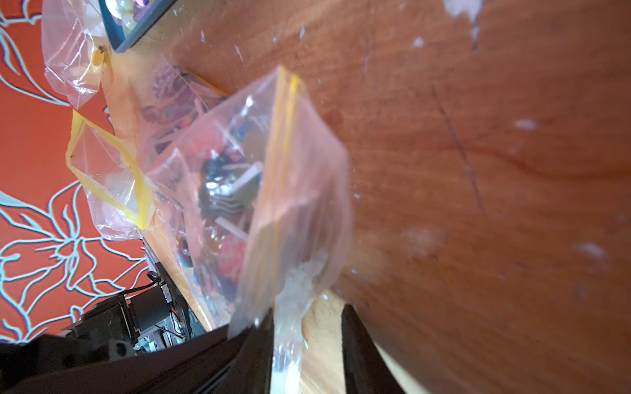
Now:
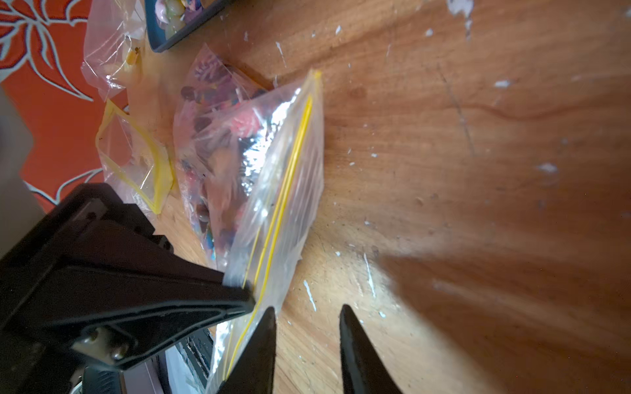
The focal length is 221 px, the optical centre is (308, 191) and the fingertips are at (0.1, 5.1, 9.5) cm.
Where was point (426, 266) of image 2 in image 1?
[425, 333]
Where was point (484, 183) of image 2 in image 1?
[499, 253]
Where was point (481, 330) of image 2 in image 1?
out of view
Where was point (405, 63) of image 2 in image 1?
[388, 83]
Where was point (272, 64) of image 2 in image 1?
[234, 73]
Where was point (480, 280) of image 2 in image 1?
[493, 366]
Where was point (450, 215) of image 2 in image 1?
[453, 283]
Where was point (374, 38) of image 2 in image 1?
[347, 46]
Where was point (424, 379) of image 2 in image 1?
out of view
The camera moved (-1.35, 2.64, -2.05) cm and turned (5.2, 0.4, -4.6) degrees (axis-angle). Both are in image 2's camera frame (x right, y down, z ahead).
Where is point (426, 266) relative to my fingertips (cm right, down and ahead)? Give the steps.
Same point in image 1: (425, 333)
Lens distortion: small
Corrected for the turn = (425, 333) rotated by (-5.2, -0.4, 4.6) degrees = (418, 372)
Parallax in y = 372 - 266 = 106 px
Pixels from centre = 372 - 191 = 181 px
Depth = (focal length × move down - pixels from centre × move ahead) / parallax = (221 × 2.64 - 181 × (-2.05)) / 106 = (583.44 - (-371.05)) / 106 = 954.49 / 106 = 9.0 cm
Right of the camera ≈ 4.8 cm
Down from the camera ≈ 2.8 cm
Offset = (right, down, depth) - fingertips = (4.8, 2.8, 9.0) - (0.1, 5.1, 9.5) = (4.7, -2.3, -0.5) cm
Between the fingers? no
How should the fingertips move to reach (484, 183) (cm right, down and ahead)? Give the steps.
Same point in image 1: (499, 253)
Lens distortion: small
Corrected for the turn = (499, 253) rotated by (-5.2, -0.4, 4.6) degrees = (496, 291)
Parallax in y = 291 - 183 = 108 px
Pixels from centre = 291 - 191 = 100 px
Depth = (focal length × move down - pixels from centre × move ahead) / parallax = (221 × 2.64 - 100 × (-2.05)) / 108 = (583.44 - (-205)) / 108 = 788.44 / 108 = 7.3 cm
Right of the camera = (x - centre x) × depth / focal length = (484 - 308) × 7.3 / 221 = 5.8 cm
Down from the camera = (y - centre y) × depth / focal length = (183 - 191) × 7.3 / 221 = -0.3 cm
Offset = (right, down, depth) - fingertips = (5.8, -0.3, 7.3) - (0.1, 5.1, 9.5) = (5.7, -5.4, -2.2) cm
Between the fingers? no
